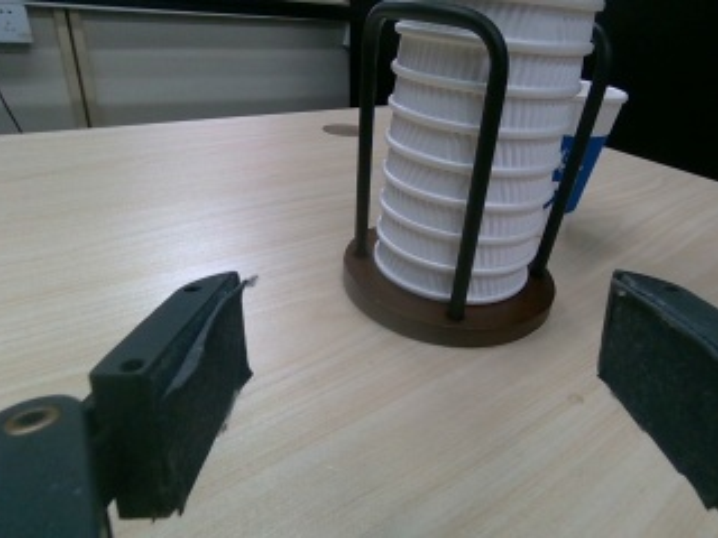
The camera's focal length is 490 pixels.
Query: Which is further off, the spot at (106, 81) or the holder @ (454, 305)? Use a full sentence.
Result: Between the spot at (106, 81) and the holder @ (454, 305), the more distant from the lens is the spot at (106, 81).
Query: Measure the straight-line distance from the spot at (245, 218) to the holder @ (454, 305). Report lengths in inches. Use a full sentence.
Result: The direct distance between the spot at (245, 218) and the holder @ (454, 305) works out to 6.2 in.
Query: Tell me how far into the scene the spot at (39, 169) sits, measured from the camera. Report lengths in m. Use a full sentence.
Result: From the lens, the spot at (39, 169) is about 0.352 m away.
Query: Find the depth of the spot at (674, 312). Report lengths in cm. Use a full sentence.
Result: The distance from the camera to the spot at (674, 312) is 7.5 cm.
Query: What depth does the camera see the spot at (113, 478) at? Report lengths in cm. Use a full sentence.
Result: The spot at (113, 478) appears at a camera distance of 6.8 cm.
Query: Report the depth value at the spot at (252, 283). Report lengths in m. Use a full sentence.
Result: From where the picture was taken, the spot at (252, 283) is about 0.241 m away.
